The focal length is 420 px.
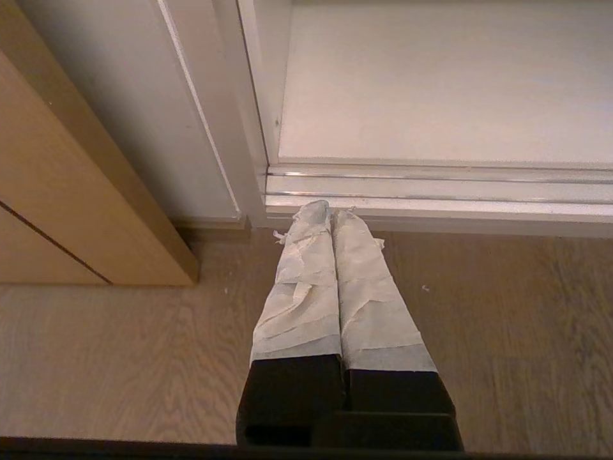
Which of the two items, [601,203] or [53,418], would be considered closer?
[53,418]

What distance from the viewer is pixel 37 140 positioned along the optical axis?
14.51 inches

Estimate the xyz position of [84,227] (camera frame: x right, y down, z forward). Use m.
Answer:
(-0.288, -0.004, 0.528)

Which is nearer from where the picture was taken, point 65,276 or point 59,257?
point 59,257

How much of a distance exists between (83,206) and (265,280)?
0.358 meters

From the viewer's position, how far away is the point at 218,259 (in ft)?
2.570

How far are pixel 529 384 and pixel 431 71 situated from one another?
0.616 m

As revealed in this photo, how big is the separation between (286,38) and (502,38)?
18.28 inches

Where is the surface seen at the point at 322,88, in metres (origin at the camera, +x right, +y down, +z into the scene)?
(0.032, -0.289, 0.859)

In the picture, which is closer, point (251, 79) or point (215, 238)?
point (251, 79)

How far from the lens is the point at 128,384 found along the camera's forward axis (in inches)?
26.96

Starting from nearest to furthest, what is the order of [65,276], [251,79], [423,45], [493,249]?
[251,79]
[65,276]
[493,249]
[423,45]

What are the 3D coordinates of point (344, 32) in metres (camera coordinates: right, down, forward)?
(0.083, -0.439, 0.934)

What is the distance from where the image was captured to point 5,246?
59.2 centimetres

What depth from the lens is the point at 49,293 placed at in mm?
760

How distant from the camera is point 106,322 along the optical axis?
733mm

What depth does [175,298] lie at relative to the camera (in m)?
0.751

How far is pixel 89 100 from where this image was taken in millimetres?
479

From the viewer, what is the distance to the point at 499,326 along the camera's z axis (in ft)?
2.352

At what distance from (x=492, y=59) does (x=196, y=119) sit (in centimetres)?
67.8

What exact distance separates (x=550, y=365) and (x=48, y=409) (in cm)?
83.0

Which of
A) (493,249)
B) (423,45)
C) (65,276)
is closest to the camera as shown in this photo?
(65,276)

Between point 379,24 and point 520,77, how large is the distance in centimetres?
31.8
